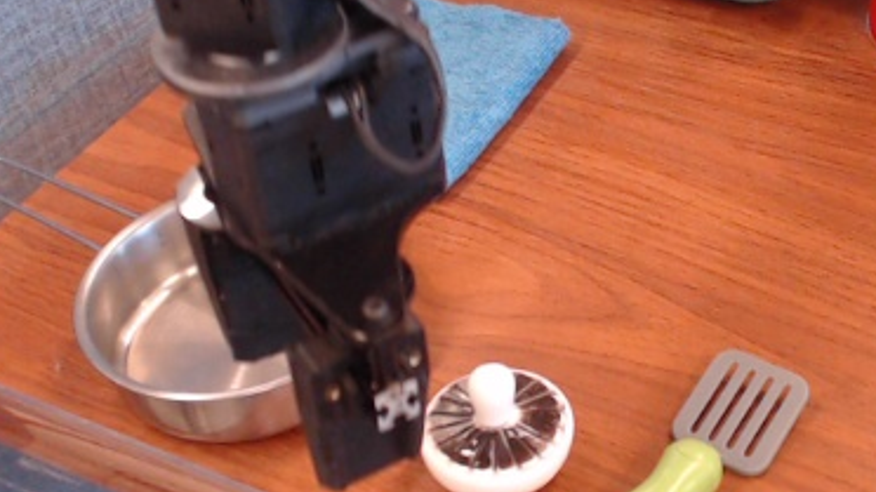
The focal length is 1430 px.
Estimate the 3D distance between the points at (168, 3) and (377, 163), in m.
0.06
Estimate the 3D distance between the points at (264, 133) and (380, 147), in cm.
2.8
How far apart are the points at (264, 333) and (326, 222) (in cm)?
7.2
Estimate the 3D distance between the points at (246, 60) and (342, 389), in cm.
7.4
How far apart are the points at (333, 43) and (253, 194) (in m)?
0.04
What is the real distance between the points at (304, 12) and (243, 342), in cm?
11.7
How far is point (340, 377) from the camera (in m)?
0.31
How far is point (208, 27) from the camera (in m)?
0.28
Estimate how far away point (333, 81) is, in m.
0.30
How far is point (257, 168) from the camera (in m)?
0.30
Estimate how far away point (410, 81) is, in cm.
31.1
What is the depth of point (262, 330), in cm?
37.9
